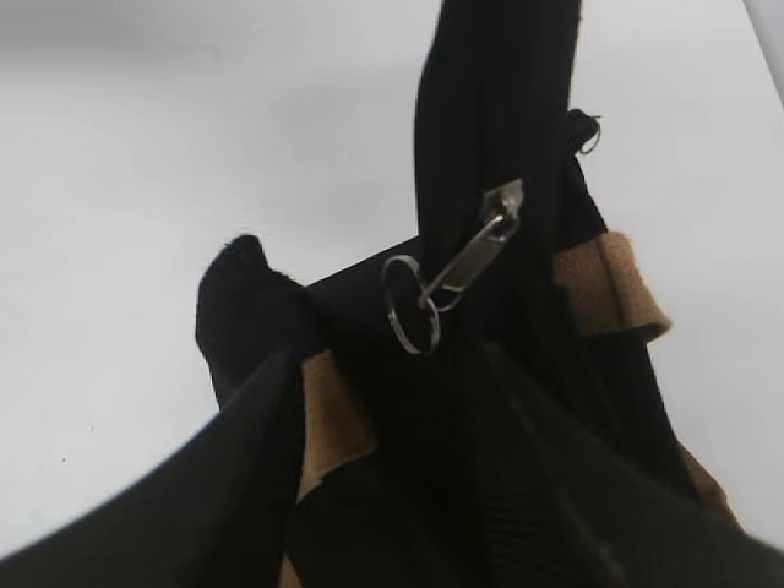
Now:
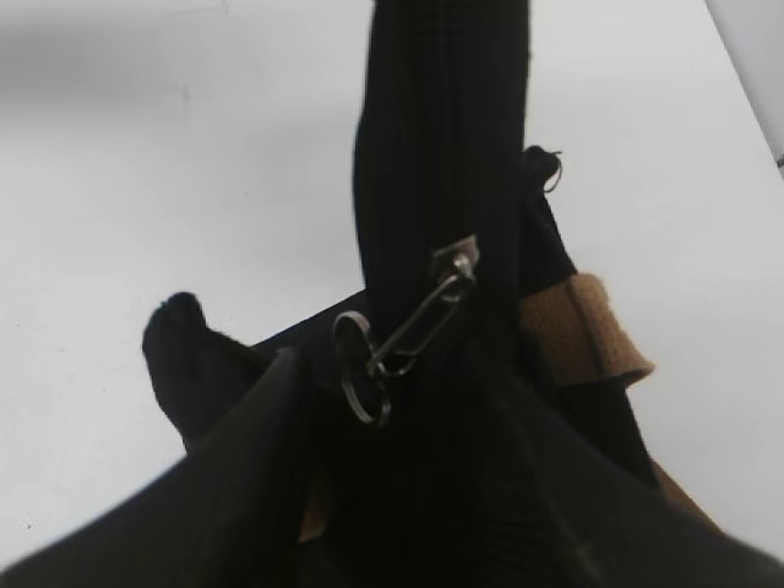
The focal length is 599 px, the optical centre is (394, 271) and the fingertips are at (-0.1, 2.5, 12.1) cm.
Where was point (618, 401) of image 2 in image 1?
[638, 354]
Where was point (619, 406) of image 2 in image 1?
[639, 359]
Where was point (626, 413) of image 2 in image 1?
[646, 367]
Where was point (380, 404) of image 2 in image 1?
[430, 334]
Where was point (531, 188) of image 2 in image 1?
[570, 147]
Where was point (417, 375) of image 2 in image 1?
[458, 313]
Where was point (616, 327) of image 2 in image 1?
[640, 282]
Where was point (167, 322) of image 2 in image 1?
[235, 262]
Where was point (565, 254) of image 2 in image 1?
[597, 212]
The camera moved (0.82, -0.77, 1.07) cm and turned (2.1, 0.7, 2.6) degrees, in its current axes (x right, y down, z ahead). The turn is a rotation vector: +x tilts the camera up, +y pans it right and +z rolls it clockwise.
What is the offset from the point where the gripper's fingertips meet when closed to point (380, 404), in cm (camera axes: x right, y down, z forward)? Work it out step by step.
In image 1: (430, 334)
Lens distortion: small
Corrected for the turn = (430, 334) rotated by (-2.1, -0.7, -2.6) degrees = (426, 355)
Shift in y = 355 - 404 = -49 px
Pixels from centre = 355 - 271 = 84 px
Depth = (focal length * move down - pixels from centre * move ahead) / shift = (599 * (-0.77) - 84 * 1.07) / (-49) = (-461.23 - 89.88) / (-49) = -551.11 / (-49) = 11.2 cm
Right of the camera = (x - centre x) * depth / focal length = (380 - 394) * 11.2 / 599 = -0.3 cm
Down from the camera = (y - centre y) * depth / focal length = (404 - 271) * 11.2 / 599 = 2.5 cm
From the fingertips = (right, down, depth) - fingertips = (-0.3, 2.5, 11.2) - (-0.1, 2.5, 12.1) = (-0.2, 0.0, -0.9) cm
Between the fingers? yes
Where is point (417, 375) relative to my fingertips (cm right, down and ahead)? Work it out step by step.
In image 1: (458, 313)
Lens distortion: small
Corrected for the turn = (458, 313) rotated by (-2.1, -0.7, -2.6) degrees = (453, 332)
Shift in y = 332 - 375 = -43 px
Pixels from centre = 332 - 271 = 61 px
Depth = (focal length * move down - pixels from centre * move ahead) / shift = (599 * (-0.77) - 61 * 1.07) / (-43) = (-461.23 - 65.27) / (-43) = -526.5 / (-43) = 12.2 cm
Right of the camera = (x - centre x) * depth / focal length = (417 - 394) * 12.2 / 599 = 0.5 cm
Down from the camera = (y - centre y) * depth / focal length = (375 - 271) * 12.2 / 599 = 2.1 cm
From the fingertips = (right, down, depth) - fingertips = (0.5, 2.1, 12.2) - (-0.1, 2.5, 12.1) = (0.6, -0.4, 0.1) cm
Between the fingers? yes
